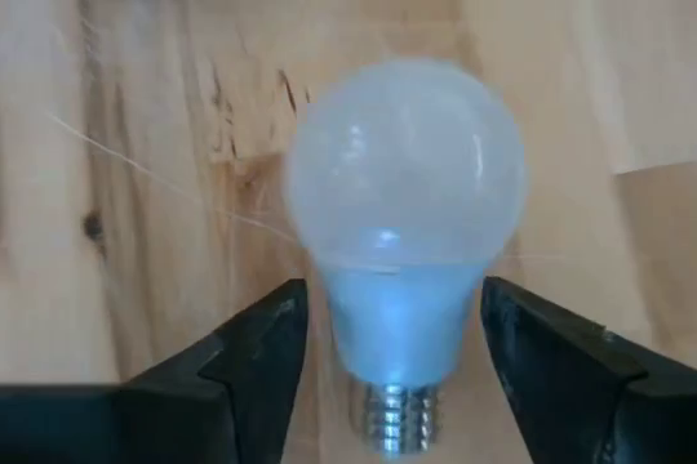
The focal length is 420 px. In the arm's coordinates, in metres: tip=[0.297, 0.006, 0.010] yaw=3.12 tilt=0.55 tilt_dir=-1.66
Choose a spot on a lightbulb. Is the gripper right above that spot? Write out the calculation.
Lightbulb: pixel (405, 169)
Where the gripper would land: (398, 303)
Error right in the picture ~ 0.001 m
Error up in the picture ~ 0.034 m
Picture right, in the arm's axes = (cos(yaw), sin(yaw)) = (cos(3.12), sin(3.12)) = (-1.000, 0.022)
Picture up, in the arm's axes = (-sin(yaw), cos(yaw)) = (-0.022, -1.000)
Move = error right * picture right + error up * picture up = 0.001 * (-1.000, 0.022) + 0.034 * (-0.022, -1.000) = (-0.002, -0.034) m
New position = tip + move = (0.297, 0.006) + (-0.002, -0.034) = (0.295, -0.028) m
Length of the move = sqrt((-0.002)**2 + (-0.034)**2) = 0.034 m
Lined up (within 0.02 m)? 0.034 >= 0.02, so no
